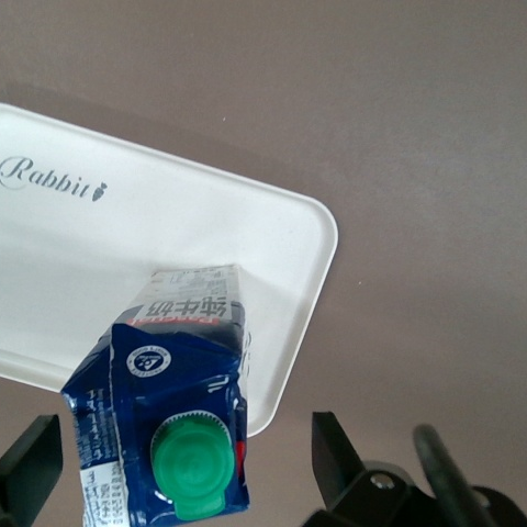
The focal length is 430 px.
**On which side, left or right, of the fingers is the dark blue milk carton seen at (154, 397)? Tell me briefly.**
Left, no doubt.

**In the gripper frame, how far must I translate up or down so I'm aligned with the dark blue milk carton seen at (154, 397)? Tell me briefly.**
Roughly 11 millimeters up.

